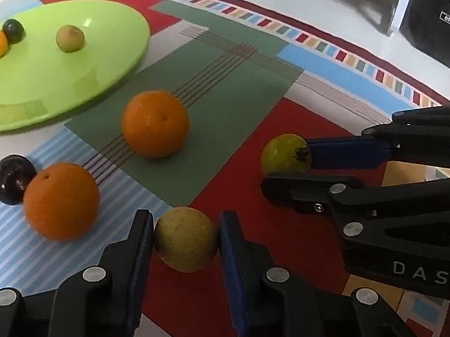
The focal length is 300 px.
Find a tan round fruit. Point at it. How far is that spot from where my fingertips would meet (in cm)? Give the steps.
Where the fingertips would meet: at (184, 220), depth ~ 13.1 cm
Tan round fruit: at (185, 239), depth ~ 10.9 cm
Ahead = object depth - fingertip depth = 10.9 - 13.1 = -2.2 cm
Right of the fingertips ~ 0.0 cm
Down from the fingertips ~ 0.2 cm
Distance = sqrt(ahead**2 + right**2 + down**2) = sqrt((-2.2)**2 + 0.0**2 + 0.2**2) = 2.2 cm
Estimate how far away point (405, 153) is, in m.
0.127
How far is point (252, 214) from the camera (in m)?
0.163
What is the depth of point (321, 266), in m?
0.141
